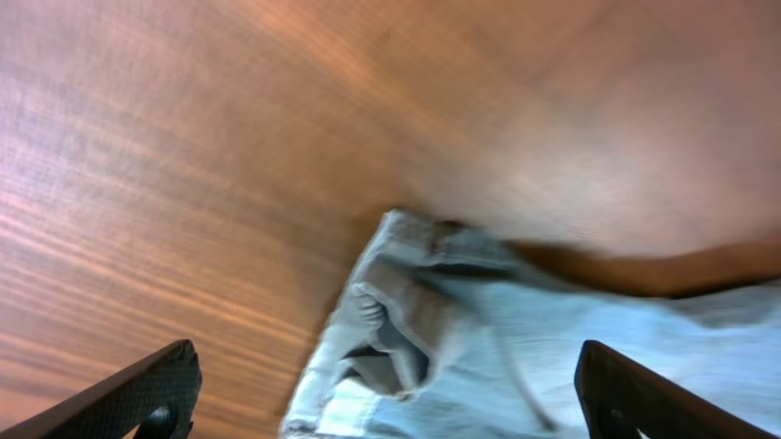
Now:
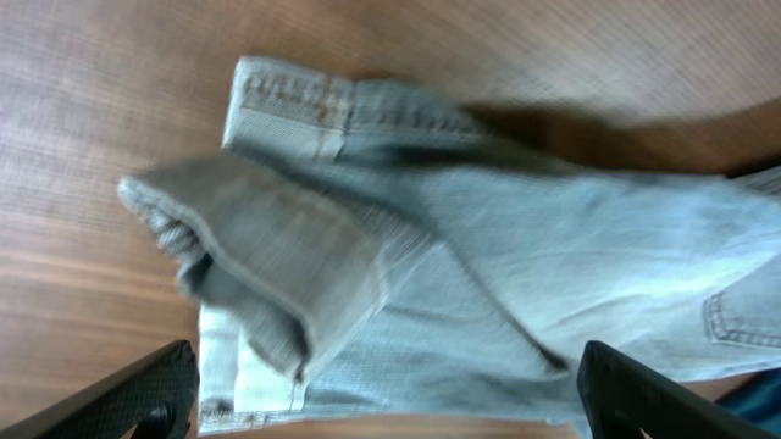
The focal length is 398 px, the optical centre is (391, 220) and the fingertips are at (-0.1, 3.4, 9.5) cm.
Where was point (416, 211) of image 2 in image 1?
[471, 305]
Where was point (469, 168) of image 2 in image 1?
[507, 282]
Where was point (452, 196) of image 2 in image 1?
[496, 298]
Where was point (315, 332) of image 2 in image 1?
[432, 368]
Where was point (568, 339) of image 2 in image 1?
[557, 404]
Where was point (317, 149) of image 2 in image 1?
[425, 264]
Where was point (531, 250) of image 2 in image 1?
[538, 335]
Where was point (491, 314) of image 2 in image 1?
[508, 375]
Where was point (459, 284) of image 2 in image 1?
[492, 353]
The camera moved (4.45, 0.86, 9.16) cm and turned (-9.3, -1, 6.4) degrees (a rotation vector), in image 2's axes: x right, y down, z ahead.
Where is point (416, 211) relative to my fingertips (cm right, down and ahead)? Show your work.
Same point in image 1: (471, 305)
Lens distortion: small
Without the rotation = (471, 305) rotated by (9.3, 1, -6.4) degrees = (482, 230)
Disparity in x = 482 - 416 = 66 px
Pixels from centre = 482 - 391 = 91 px
Depth = (focal length * move right - pixels from centre * move ahead) / disparity = (398 * 4.45 - 91 * 9.16) / 66 = (1771.1 - 833.56) / 66 = 937.54 / 66 = 14.2 cm
Right of the camera = (x - centre x) * depth / focal length = (416 - 391) * 14.2 / 398 = 0.9 cm
Down from the camera = (y - centre y) * depth / focal length = (211 - 220) * 14.2 / 398 = -0.3 cm
From the fingertips = (right, down, depth) - fingertips = (0.9, -0.3, 14.2) - (-0.1, 3.4, 9.5) = (1.0, -3.7, 4.7) cm
Between the fingers? no
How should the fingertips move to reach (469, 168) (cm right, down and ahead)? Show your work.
Same point in image 1: (507, 282)
Lens distortion: small
Without the rotation = (507, 282) rotated by (9.3, 1, -6.4) degrees = (516, 204)
Disparity in x = 516 - 469 = 47 px
Pixels from centre = 516 - 391 = 125 px
Depth = (focal length * move right - pixels from centre * move ahead) / disparity = (398 * 4.45 - 125 * 9.16) / 47 = (1771.1 - 1145) / 47 = 626.1 / 47 = 13.3 cm
Right of the camera = (x - centre x) * depth / focal length = (469 - 391) * 13.3 / 398 = 2.6 cm
Down from the camera = (y - centre y) * depth / focal length = (168 - 220) * 13.3 / 398 = -1.7 cm
From the fingertips = (right, down, depth) - fingertips = (2.6, -1.7, 13.3) - (-0.1, 3.4, 9.5) = (2.7, -5.1, 3.8) cm
Between the fingers? no
